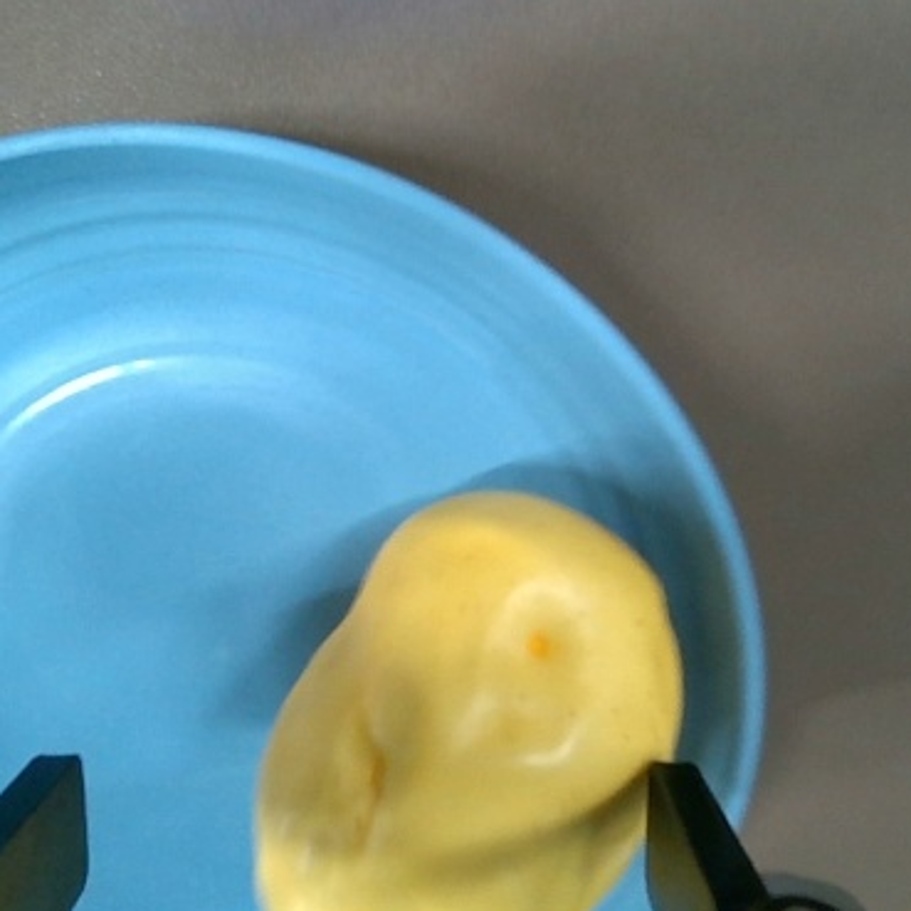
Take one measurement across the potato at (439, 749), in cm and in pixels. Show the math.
Physical span ≈ 6.2 cm
Edge pixels: (307, 664), (625, 868)
Span in pixels = √((625 − 307)² + (868 − 664)²) = 378 px
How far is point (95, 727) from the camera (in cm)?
19.5
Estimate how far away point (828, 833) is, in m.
0.197
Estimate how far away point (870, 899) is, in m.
0.201
